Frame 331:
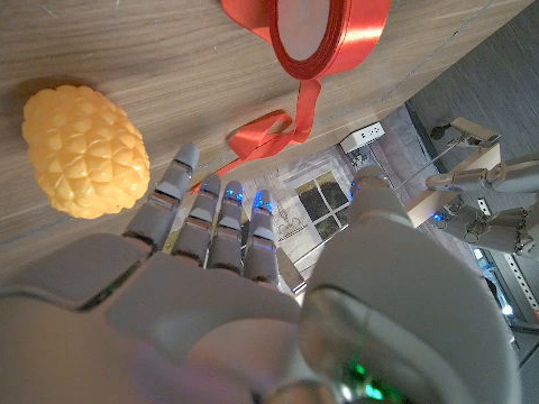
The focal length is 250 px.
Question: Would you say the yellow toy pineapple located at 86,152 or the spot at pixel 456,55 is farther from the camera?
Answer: The spot at pixel 456,55.

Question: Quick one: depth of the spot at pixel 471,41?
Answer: 0.670 meters.

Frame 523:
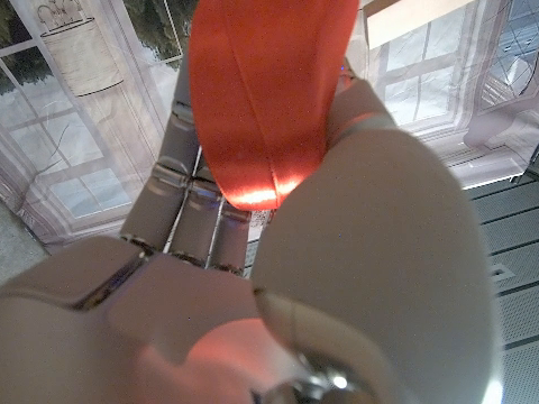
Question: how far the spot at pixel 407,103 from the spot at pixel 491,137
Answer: 0.328 meters.

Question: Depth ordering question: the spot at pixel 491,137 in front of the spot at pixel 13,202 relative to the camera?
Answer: No.

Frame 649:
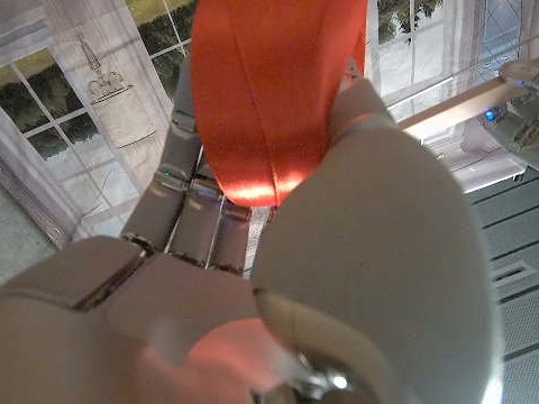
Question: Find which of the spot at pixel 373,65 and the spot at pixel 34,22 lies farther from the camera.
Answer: The spot at pixel 373,65.

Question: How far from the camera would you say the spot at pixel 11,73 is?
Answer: 0.504 meters.

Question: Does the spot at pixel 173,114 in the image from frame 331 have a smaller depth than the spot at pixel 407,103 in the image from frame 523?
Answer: Yes.

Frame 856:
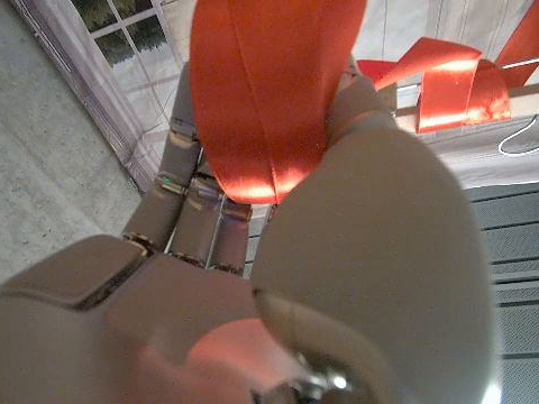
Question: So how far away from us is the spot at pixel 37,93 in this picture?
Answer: 0.566 meters.

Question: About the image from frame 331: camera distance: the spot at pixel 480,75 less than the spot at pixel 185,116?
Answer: No.

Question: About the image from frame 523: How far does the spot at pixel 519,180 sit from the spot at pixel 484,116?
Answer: 1.642 meters.

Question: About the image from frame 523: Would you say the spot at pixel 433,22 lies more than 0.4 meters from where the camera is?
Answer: Yes.

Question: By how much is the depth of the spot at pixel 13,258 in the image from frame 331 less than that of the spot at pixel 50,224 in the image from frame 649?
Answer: 0.233 meters.

